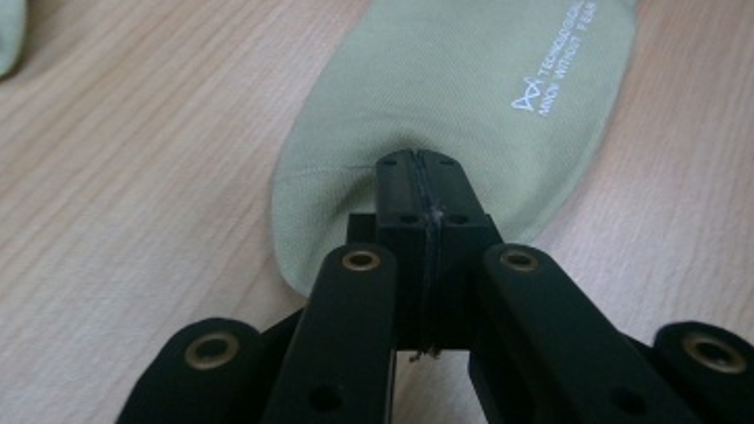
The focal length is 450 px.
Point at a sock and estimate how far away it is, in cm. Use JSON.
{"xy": [476, 65], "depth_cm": 11.4}
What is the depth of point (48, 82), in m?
0.126
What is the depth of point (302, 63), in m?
0.132
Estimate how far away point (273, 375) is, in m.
0.060
